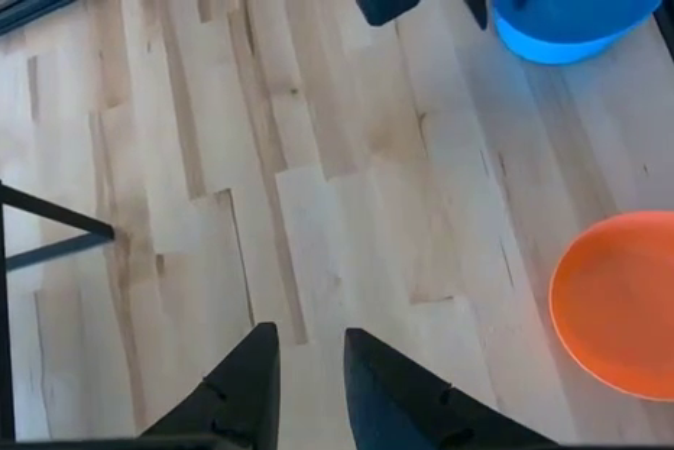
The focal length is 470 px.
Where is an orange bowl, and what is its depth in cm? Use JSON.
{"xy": [640, 291], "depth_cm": 33.2}
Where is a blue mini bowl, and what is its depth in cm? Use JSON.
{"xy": [556, 31], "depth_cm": 34.0}
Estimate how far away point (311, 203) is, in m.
0.416
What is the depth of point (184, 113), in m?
0.469
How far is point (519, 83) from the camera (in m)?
0.380
